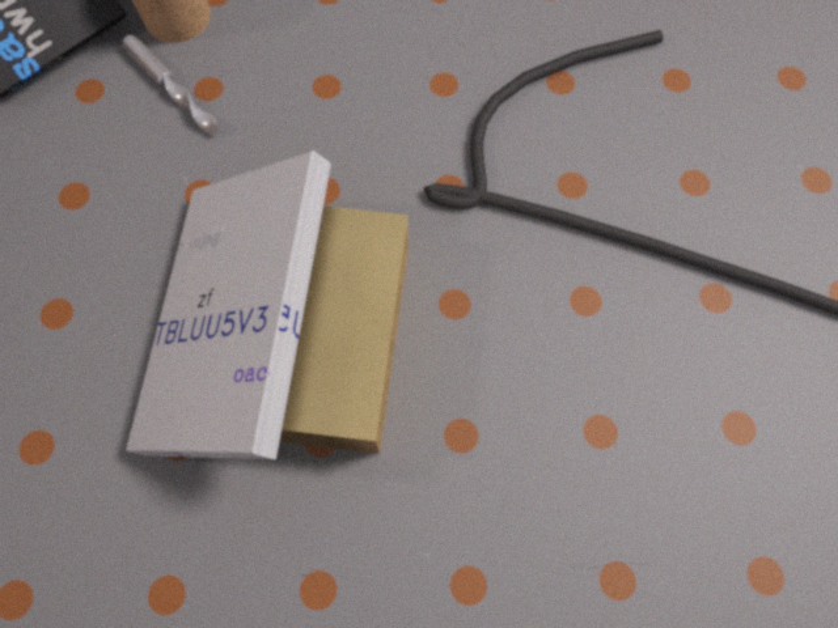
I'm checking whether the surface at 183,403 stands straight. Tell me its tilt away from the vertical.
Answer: 54 deg
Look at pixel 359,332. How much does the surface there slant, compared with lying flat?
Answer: 0 deg
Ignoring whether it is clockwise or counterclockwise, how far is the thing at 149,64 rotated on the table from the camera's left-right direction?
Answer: 47 deg
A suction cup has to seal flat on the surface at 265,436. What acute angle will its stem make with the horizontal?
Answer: 37 deg
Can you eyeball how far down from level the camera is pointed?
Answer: 71 deg
